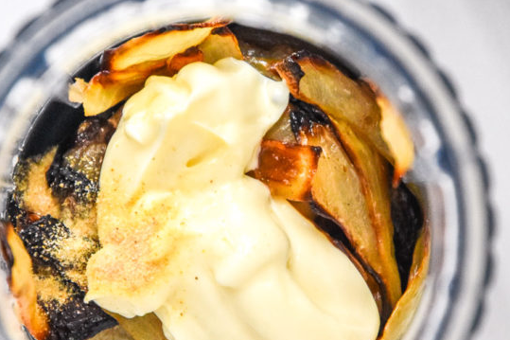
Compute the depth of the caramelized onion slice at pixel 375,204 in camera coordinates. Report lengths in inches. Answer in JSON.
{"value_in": 12.0}

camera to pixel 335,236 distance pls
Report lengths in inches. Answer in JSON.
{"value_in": 12.0}

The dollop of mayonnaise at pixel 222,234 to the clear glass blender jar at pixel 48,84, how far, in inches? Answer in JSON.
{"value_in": 1.8}

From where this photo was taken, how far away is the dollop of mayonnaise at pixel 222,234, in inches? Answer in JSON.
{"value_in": 11.5}

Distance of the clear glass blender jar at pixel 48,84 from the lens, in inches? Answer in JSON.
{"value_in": 12.1}

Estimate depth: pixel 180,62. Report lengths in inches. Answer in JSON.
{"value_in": 12.0}

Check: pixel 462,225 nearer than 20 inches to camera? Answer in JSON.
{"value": true}

